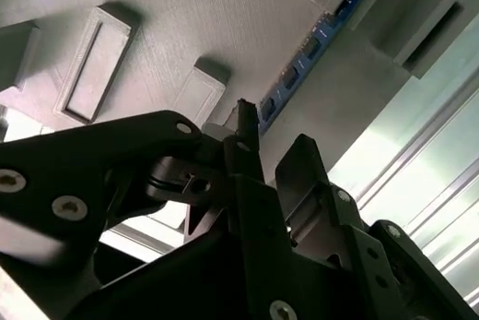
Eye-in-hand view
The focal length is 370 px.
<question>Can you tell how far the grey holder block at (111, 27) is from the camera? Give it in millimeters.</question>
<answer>Approximately 154 mm</answer>
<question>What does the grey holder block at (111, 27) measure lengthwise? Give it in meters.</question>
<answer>Approximately 0.057 m</answer>
